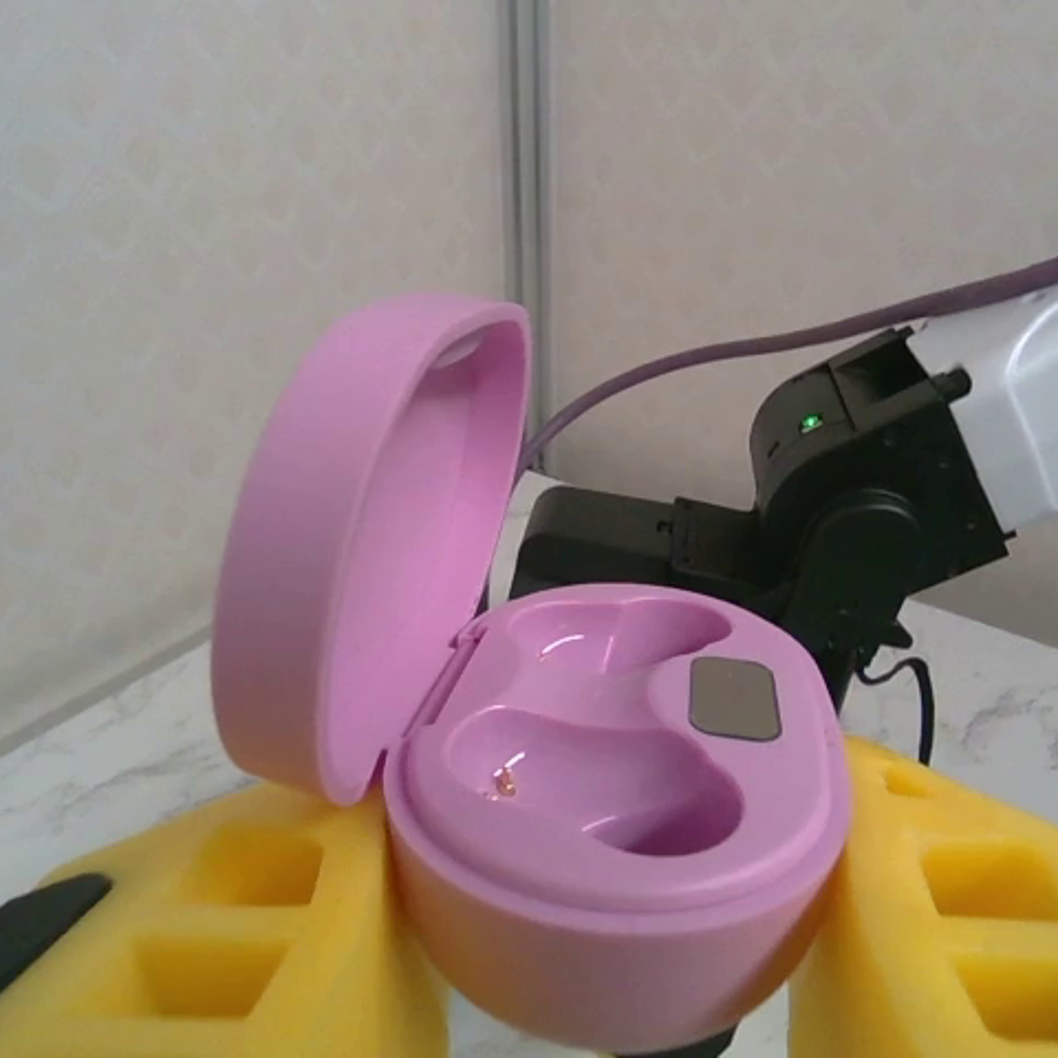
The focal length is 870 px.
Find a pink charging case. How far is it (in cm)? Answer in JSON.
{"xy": [607, 761], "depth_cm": 7.5}
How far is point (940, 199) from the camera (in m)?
0.67
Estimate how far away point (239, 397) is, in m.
0.66
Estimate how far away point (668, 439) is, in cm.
89.7
